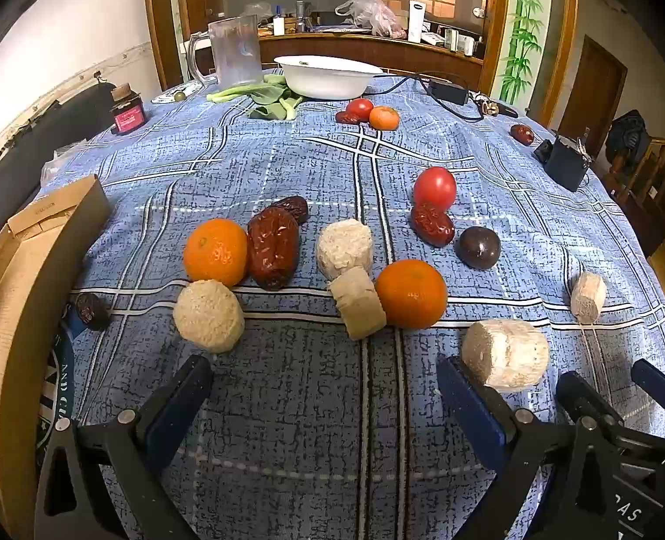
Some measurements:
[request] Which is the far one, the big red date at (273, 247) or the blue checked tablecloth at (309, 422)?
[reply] The big red date, it's more distant.
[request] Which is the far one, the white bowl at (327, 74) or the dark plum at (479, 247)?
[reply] The white bowl, it's more distant.
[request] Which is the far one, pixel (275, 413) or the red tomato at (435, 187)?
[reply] The red tomato at (435, 187), it's more distant.
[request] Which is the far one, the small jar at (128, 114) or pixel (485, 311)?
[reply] The small jar at (128, 114), it's more distant.
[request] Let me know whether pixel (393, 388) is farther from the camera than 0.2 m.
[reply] Nope.
